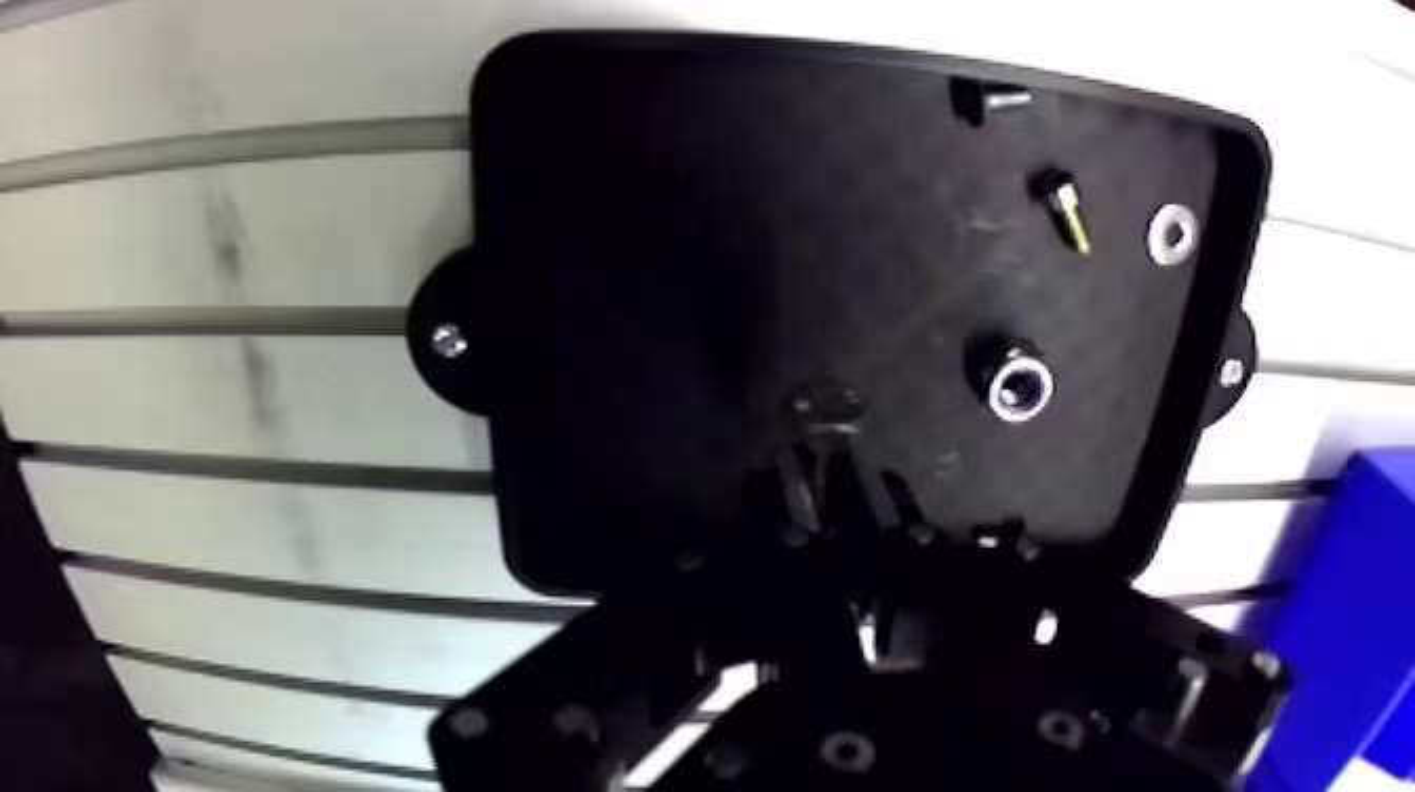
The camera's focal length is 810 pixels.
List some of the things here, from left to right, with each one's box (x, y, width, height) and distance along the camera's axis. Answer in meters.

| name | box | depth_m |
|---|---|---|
| black plastic tray | [408, 32, 862, 562] | 0.195 |
| black bolt | [950, 78, 82, 48] | 0.168 |
| brass screw | [1049, 179, 44, 76] | 0.176 |
| metal washer | [1148, 204, 50, 61] | 0.184 |

